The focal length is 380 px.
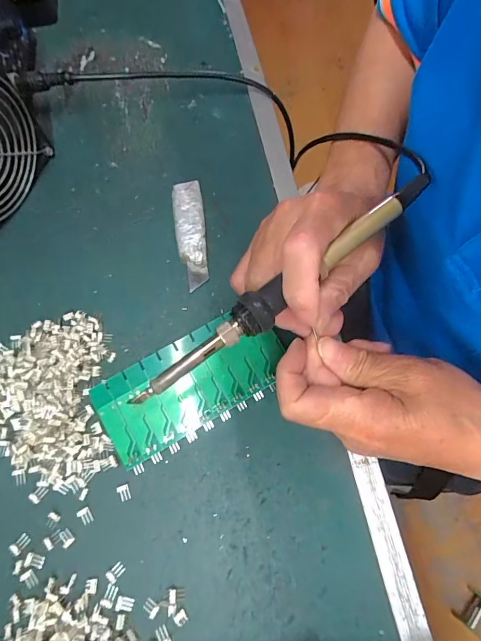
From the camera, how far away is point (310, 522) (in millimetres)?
259

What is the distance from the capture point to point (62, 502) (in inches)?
10.31

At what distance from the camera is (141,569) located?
25.2 centimetres

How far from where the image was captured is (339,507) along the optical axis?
10.28 inches

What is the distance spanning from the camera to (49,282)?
1.033 feet

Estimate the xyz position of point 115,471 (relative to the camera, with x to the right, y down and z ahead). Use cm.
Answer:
(-8.8, 10.6, 26.8)

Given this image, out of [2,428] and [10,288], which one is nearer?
[2,428]

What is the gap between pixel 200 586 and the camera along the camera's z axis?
0.816ft

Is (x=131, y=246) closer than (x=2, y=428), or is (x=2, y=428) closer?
(x=2, y=428)

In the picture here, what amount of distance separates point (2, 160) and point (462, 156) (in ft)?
1.070

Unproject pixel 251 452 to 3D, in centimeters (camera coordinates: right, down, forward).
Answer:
(0.8, 9.4, 27.5)

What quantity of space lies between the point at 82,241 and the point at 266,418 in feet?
0.693

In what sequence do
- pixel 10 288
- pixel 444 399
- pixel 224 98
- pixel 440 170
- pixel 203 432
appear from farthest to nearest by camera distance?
pixel 224 98
pixel 10 288
pixel 203 432
pixel 440 170
pixel 444 399

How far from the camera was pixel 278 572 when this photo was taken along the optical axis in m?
0.251

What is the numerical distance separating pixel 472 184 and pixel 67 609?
0.355 meters

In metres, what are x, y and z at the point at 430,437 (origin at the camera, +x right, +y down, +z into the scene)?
(0.096, 0.059, 0.193)

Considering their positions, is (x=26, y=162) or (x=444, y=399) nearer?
(x=444, y=399)

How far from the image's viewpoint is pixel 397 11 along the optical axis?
29.7 cm

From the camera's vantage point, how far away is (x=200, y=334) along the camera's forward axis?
28.9 centimetres

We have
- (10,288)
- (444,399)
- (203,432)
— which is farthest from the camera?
(10,288)

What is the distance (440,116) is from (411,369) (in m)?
0.158

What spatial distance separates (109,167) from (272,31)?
55.02 inches

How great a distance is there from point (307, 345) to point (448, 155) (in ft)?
0.469
